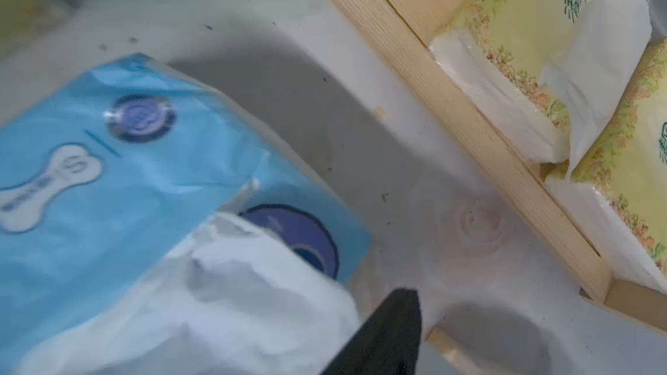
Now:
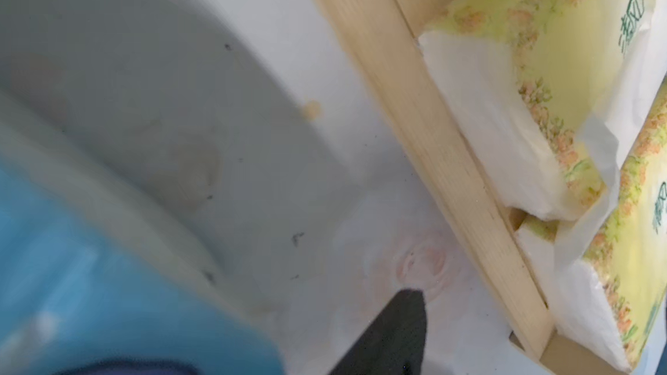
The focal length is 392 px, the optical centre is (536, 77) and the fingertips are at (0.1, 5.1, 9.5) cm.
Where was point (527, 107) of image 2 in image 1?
[496, 67]
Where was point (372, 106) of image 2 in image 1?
[413, 101]
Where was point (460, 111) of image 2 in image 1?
[469, 91]
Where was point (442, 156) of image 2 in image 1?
[467, 127]
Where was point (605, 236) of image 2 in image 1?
[601, 163]
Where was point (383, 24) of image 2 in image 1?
[404, 42]
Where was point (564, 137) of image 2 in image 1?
[529, 83]
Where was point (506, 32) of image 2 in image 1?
[464, 20]
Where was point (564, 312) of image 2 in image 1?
[608, 252]
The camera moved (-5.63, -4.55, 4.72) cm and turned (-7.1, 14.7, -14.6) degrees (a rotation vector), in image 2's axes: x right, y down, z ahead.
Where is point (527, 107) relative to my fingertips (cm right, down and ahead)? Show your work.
Match in image 1: (496, 67)
Lens distortion: small
Corrected for the turn = (496, 67) rotated by (7.1, -14.7, 14.6) degrees = (400, -8)
Shift in x = 400 - 527 = -127 px
Pixels from centre = 400 - 536 = -136 px
Depth = (focal length * move right - pixels from centre * move ahead) / shift = (392 * (-5.63) - (-136) * 4.72) / (-127) = (-2206.96 - (-641.92)) / (-127) = -1565.04 / (-127) = 12.3 cm
Right of the camera = (x - centre x) * depth / focal length = (527 - 536) * 12.3 / 392 = -0.3 cm
Down from the camera = (y - centre y) * depth / focal length = (107 - 77) * 12.3 / 392 = 0.9 cm
Offset = (right, down, depth) - fingertips = (-0.3, 0.9, 12.3) - (0.1, 5.1, 9.5) = (-0.4, -4.2, 2.8) cm
If I closed now, would that point be between the fingertips? no
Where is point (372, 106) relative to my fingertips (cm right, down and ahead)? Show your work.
Match in image 1: (413, 101)
Lens distortion: small
Corrected for the turn = (413, 101) rotated by (7.1, -14.7, 14.6) degrees = (294, 3)
Shift in y = 3 - 106 = -103 px
Pixels from centre = 3 - 77 = -74 px
Depth = (focal length * move down - pixels from centre * move ahead) / shift = (392 * (-4.55) - (-74) * 4.72) / (-103) = (-1783.6 - (-349.28)) / (-103) = -1434.32 / (-103) = 13.9 cm
Right of the camera ≈ -5.9 cm
Down from the camera ≈ 0.9 cm
Offset = (right, down, depth) - fingertips = (-5.9, 0.9, 13.9) - (0.1, 5.1, 9.5) = (-6.0, -4.2, 4.4) cm
If I closed now, would that point be between the fingertips? no
